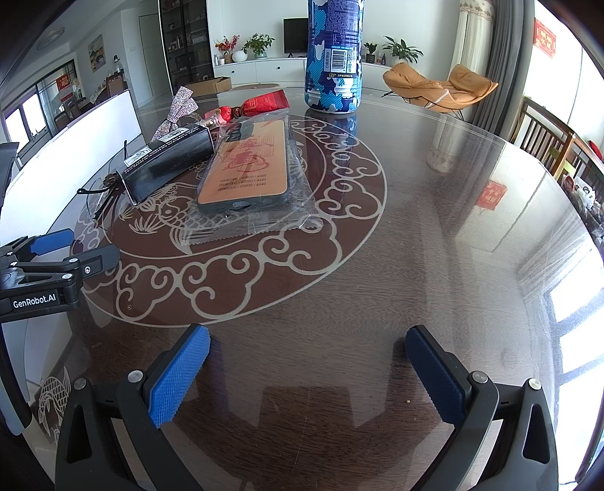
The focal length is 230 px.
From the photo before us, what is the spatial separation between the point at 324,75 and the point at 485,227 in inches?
11.36

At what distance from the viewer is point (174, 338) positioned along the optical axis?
117 mm

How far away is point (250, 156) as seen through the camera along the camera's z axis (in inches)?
8.04

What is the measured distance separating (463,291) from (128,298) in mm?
239

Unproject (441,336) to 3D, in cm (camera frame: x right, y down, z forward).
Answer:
(8.2, 4.7, 11.7)

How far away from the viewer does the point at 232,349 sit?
11.6cm

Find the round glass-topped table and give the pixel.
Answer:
(434, 227)

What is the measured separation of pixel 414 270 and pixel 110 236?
266mm

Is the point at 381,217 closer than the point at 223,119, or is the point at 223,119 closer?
the point at 381,217

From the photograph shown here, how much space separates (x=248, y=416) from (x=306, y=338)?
0.053 m

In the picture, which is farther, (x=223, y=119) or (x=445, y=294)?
(x=223, y=119)

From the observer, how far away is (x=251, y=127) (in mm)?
248

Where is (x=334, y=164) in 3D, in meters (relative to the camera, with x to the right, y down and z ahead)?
(0.030, -0.095, 0.219)

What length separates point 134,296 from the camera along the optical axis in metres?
0.132

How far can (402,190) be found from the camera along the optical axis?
0.197 m

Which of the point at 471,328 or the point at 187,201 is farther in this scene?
the point at 187,201

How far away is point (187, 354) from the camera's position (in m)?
0.089

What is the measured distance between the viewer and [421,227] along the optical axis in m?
0.170
